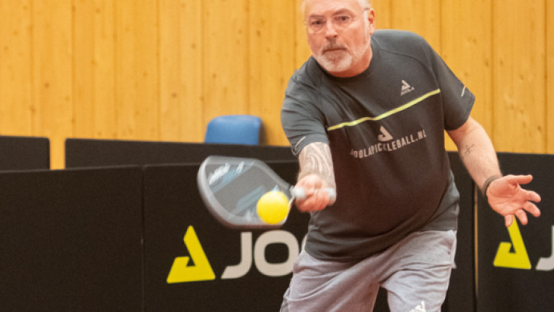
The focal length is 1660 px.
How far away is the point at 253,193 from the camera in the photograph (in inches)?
225

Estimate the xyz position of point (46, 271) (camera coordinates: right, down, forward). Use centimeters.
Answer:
(-135, 68, 975)

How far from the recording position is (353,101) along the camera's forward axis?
6266mm

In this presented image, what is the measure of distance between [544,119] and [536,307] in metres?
4.92

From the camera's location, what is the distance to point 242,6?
17.6m

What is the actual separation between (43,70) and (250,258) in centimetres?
793

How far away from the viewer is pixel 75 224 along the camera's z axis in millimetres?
9963

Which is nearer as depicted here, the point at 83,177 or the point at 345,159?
the point at 345,159

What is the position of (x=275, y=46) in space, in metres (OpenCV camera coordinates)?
(-0.01, -1.16, 17.51)

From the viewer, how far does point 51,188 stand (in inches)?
387

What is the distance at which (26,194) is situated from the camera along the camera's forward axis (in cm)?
969

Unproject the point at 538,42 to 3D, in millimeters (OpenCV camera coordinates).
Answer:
(2518, -1093, 15920)

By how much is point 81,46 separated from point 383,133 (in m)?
12.1

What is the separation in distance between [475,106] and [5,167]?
17.0 ft

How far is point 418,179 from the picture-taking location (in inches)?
256

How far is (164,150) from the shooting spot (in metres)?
12.9

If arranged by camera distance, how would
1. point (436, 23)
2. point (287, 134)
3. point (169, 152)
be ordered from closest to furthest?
point (287, 134) → point (169, 152) → point (436, 23)

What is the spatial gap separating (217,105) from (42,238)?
26.5 ft

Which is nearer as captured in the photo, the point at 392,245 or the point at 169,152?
the point at 392,245

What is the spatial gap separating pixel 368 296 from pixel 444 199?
20.6 inches

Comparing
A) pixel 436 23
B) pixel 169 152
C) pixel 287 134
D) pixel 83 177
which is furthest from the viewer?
pixel 436 23

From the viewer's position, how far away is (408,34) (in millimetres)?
6709

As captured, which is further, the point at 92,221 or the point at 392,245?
the point at 92,221
